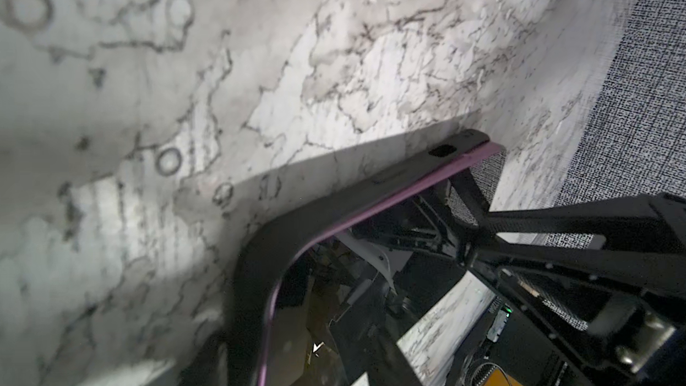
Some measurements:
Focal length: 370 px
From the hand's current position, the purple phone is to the right.
